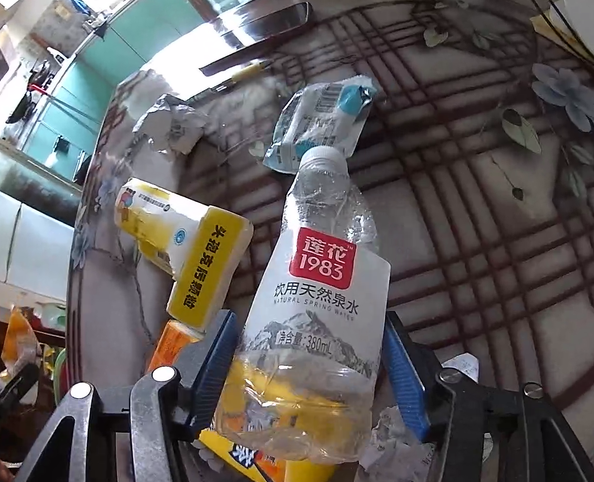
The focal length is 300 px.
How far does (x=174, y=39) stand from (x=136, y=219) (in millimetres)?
2534

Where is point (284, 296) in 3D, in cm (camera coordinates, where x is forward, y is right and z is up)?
(9.9, -0.4, -1.8)

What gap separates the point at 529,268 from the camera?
0.447ft

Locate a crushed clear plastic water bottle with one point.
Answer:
(317, 299)

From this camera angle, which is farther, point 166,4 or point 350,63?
point 166,4

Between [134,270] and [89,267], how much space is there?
10.5cm

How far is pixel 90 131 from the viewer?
1.737 m

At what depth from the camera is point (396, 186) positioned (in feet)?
0.616

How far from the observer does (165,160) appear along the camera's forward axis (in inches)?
11.95

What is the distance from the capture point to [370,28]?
25.4cm

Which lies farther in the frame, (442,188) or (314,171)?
(442,188)

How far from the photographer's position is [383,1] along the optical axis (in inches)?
10.50

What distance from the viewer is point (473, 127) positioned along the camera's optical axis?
17.8 centimetres

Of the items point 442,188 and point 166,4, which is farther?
point 166,4

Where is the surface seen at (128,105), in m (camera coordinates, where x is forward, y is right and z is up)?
(0.422, -0.293, 0.233)

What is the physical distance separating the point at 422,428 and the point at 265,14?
0.490 m

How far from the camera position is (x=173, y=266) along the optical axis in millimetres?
176

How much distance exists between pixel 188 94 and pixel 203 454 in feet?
1.292
